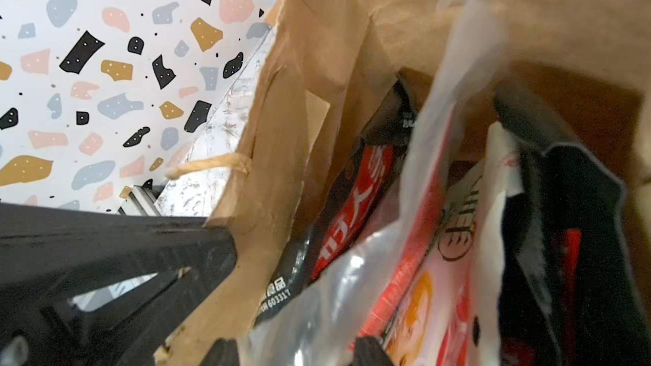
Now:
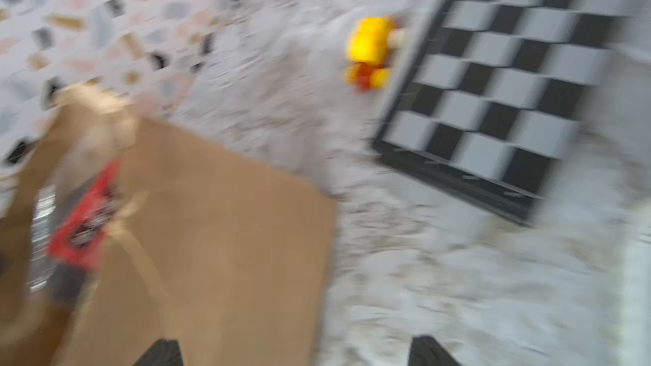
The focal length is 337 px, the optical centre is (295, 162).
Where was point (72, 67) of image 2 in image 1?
out of view
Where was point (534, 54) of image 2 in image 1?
out of view
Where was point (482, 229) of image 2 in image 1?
out of view
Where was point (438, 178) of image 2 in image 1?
out of view
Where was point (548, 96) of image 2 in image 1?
out of view
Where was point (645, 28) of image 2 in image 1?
out of view
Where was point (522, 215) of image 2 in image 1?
out of view
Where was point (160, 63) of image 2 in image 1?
out of view
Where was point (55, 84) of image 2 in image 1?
out of view
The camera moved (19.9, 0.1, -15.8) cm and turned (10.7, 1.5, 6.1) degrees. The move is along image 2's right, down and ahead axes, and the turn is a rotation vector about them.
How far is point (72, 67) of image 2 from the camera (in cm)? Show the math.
Same point in image 1: out of view, so can't triangulate
Depth by eye ≈ 60.0 cm
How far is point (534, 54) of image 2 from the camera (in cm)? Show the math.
Same point in image 1: out of view, so can't triangulate
Depth by eye ≈ 36.4 cm
